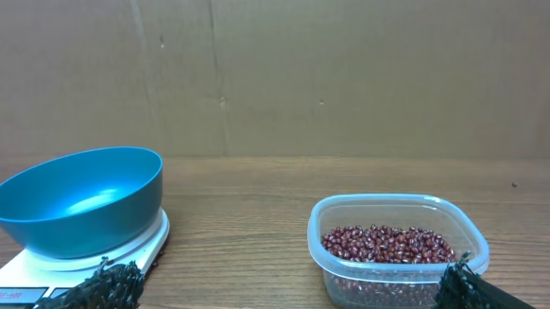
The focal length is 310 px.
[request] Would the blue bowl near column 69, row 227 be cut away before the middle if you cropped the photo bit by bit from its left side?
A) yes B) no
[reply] A
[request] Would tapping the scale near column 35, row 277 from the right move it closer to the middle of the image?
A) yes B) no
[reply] B
